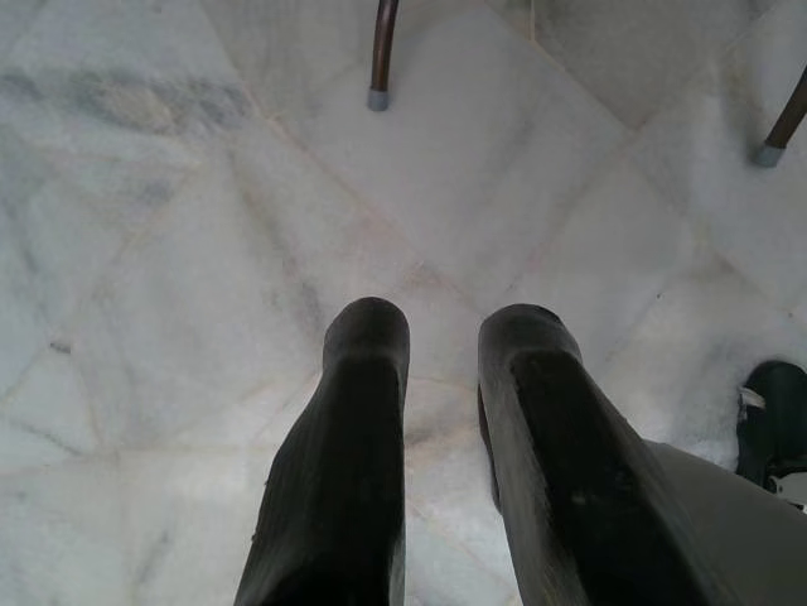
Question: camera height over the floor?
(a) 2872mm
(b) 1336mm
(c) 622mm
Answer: (c) 622mm

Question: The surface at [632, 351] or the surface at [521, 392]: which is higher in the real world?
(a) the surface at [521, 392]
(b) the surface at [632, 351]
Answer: (a) the surface at [521, 392]

